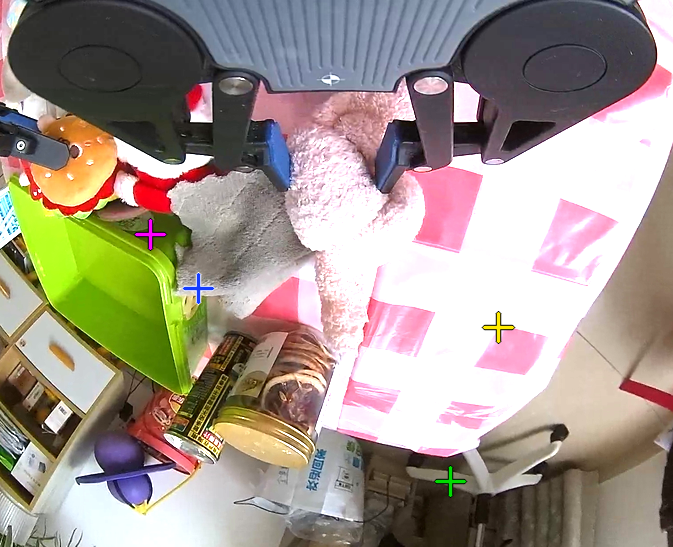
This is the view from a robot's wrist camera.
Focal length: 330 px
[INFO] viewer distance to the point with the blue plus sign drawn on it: 0.209 metres
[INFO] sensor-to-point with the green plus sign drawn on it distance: 0.933 metres
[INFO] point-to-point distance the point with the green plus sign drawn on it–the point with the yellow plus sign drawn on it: 1.007 metres
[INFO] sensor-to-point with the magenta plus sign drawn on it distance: 0.214 metres
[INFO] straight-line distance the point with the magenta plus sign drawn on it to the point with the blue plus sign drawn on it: 0.058 metres
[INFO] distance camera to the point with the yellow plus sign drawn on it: 0.240 metres
